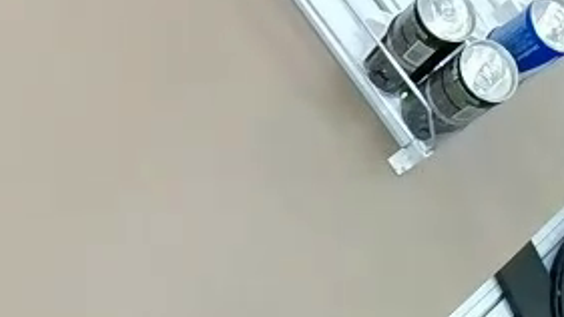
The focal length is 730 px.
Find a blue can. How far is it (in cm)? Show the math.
Position in the image: (546, 31)
Endpoints: (522, 10), (558, 58)
Size in pixels = sqrt((558 - 522)^2 + (58 - 10)^2) = 60 px
Real size ≈ 4.8 cm
Depth = focal length * real size / size in pixels = 730 * 4.8 / 60 = 58.4 cm
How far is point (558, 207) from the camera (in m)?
0.700
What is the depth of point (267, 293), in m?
0.570
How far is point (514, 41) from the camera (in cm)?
58.3
